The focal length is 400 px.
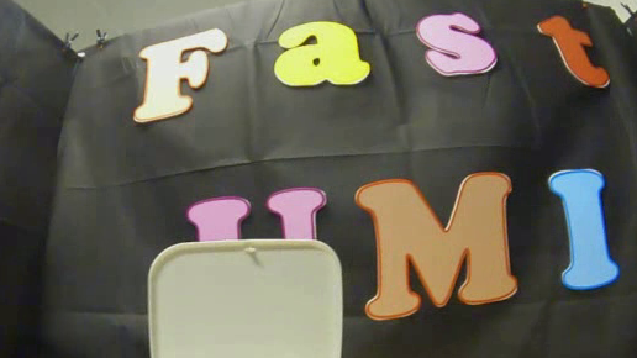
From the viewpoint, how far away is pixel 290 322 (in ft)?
1.079

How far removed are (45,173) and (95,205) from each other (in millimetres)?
171

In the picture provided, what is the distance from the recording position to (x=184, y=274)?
30.3 cm

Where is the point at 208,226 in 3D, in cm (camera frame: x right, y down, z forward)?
(-23.2, 11.2, 79.2)

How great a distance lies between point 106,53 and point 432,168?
974mm

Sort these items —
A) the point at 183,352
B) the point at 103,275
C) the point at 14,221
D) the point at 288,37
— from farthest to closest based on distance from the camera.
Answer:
1. the point at 288,37
2. the point at 103,275
3. the point at 14,221
4. the point at 183,352

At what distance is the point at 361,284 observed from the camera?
72.2cm

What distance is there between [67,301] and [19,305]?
6.18 inches

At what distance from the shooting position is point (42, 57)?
2.705ft

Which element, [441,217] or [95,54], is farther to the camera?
[95,54]

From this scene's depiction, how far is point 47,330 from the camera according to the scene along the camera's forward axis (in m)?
0.741

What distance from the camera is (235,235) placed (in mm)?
778

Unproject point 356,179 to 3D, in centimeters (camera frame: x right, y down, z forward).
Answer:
(7.6, 0.0, 79.0)

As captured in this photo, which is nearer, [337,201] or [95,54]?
[337,201]

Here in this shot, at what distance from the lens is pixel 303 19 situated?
0.964m

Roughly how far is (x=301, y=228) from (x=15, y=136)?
68.9 cm

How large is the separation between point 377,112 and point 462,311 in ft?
1.598

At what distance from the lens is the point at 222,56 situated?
0.955 metres

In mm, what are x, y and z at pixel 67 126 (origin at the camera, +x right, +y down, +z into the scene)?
(-679, -203, 929)

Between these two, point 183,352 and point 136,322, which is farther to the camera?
point 136,322

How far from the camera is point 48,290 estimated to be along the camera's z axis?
30.45 inches

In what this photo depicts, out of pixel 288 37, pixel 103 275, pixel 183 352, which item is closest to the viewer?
pixel 183 352

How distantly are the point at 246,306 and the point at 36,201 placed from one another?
753 millimetres
